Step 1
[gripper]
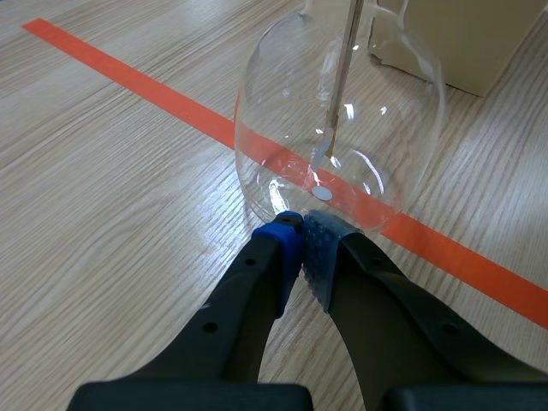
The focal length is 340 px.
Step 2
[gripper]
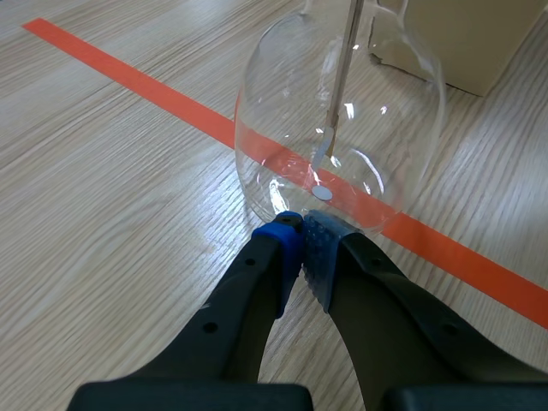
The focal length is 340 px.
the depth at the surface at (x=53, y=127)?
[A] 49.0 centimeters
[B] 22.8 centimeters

[B] 22.8 centimeters

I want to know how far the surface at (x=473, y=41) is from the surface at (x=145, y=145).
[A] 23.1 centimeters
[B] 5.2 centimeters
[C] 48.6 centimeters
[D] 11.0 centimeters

[A] 23.1 centimeters

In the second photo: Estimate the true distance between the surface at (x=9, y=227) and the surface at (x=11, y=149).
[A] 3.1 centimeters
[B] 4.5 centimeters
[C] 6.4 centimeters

[C] 6.4 centimeters

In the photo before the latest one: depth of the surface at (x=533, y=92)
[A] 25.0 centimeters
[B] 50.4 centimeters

[A] 25.0 centimeters

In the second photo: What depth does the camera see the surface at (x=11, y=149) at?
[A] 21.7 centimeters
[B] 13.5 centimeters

[A] 21.7 centimeters

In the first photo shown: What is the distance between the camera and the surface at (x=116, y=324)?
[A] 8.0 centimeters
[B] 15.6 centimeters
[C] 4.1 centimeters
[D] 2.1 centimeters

[B] 15.6 centimeters

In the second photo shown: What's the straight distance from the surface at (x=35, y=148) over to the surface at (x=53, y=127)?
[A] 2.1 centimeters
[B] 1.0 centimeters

[A] 2.1 centimeters

